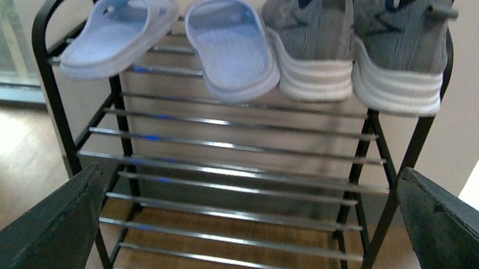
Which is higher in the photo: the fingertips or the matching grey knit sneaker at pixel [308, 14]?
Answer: The matching grey knit sneaker at pixel [308, 14].
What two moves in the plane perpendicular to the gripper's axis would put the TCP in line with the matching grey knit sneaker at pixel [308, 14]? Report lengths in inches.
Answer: Right by 3.0 in; down by 1.4 in.
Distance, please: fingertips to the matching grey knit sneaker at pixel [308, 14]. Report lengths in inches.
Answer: Approximately 11.1 in.
